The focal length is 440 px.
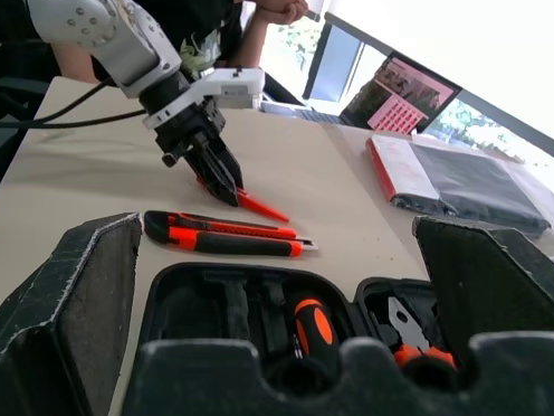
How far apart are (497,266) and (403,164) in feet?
1.78

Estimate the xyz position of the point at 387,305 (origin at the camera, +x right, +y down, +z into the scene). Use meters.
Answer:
(0.085, 0.075, 0.343)

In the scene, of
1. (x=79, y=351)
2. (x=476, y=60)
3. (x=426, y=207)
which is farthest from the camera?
(x=476, y=60)

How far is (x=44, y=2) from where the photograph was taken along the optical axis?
310 mm

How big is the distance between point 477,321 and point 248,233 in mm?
323

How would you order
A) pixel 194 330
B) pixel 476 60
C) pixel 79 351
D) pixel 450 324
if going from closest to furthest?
pixel 79 351
pixel 450 324
pixel 194 330
pixel 476 60

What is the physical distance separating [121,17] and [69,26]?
1.55 inches

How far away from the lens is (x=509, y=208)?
56.9 cm

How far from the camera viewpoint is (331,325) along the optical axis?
30.6 cm

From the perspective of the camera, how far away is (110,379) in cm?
7.3

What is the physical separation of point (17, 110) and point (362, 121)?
0.76 meters

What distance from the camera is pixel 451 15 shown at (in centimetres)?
106.0

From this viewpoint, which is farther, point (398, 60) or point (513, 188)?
point (398, 60)

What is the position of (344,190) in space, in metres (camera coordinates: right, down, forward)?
(0.082, -0.021, 0.544)

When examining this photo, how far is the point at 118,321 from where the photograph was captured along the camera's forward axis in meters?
0.08

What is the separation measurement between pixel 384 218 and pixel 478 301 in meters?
0.44

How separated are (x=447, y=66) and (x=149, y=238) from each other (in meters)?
0.93

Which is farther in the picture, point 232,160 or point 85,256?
point 232,160

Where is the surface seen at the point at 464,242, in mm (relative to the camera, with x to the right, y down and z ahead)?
(36, 7, 87)

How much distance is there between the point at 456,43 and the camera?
3.424 feet

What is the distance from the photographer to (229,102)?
0.40 meters

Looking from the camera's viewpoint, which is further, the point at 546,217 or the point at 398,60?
the point at 398,60

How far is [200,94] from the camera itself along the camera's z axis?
15.19 inches
